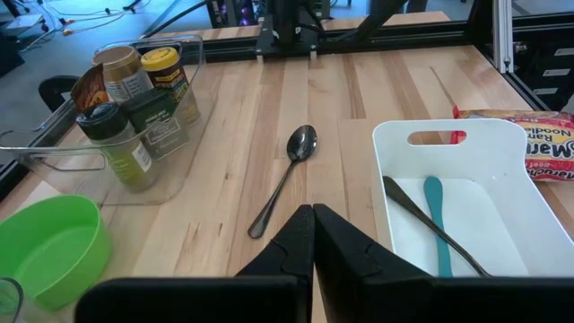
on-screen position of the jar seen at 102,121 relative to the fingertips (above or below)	Above.
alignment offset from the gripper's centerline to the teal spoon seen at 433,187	Right 15.2 centimetres, down 7.9 centimetres.
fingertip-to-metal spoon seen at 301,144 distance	27.4 centimetres.
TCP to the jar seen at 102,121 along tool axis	20.1 centimetres.
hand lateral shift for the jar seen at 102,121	Left 20.5 centimetres.
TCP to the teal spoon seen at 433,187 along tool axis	20.1 centimetres.
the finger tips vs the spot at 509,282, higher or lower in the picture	Higher.
